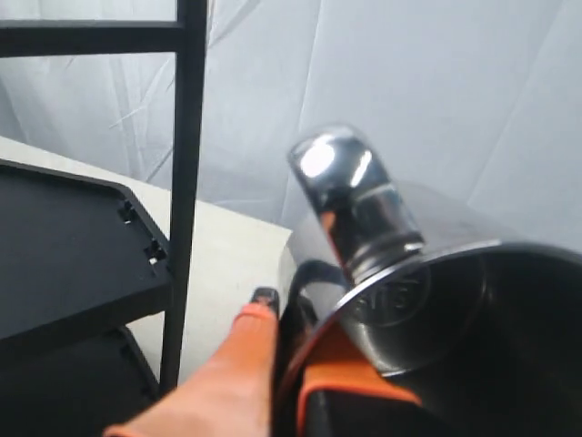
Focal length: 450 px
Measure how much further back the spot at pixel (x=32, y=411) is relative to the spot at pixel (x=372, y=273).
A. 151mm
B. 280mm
B.
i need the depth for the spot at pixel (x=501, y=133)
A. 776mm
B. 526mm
B.
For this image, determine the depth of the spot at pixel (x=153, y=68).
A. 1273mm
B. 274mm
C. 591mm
C.
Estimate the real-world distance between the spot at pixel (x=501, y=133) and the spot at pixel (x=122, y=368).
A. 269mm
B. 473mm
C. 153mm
B.
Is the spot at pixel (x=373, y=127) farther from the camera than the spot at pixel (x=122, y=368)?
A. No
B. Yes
B.
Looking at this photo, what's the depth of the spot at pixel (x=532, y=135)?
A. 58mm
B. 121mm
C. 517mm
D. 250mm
C.
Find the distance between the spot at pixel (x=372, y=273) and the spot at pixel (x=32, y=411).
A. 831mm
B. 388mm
B.
